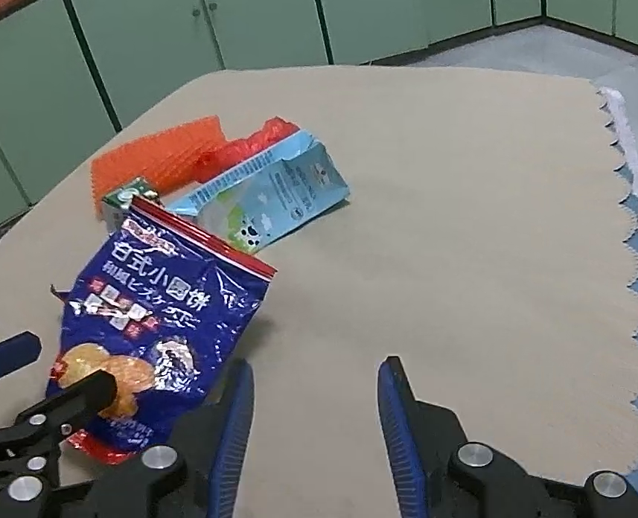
How much distance lies between the surface at x=578, y=425 and the surface at x=75, y=16, point to point in cm? Answer in a sentence.
As the crow flies, the surface at x=578, y=425 to the surface at x=75, y=16 is 166.5 cm.
What's the camera depth reading for the surface at x=75, y=16 in cm? Answer in a sentence.
Judging by eye, the surface at x=75, y=16 is 122.5 cm from the camera.
Camera-to-surface at x=140, y=219 range in cm? Answer in a sentence.
Seen from the camera, the surface at x=140, y=219 lies at a depth of 23.9 cm.
Find the depth of the surface at x=578, y=425. In cm, please. Answer in a sentence.
The surface at x=578, y=425 has a depth from the camera of 17.0 cm.
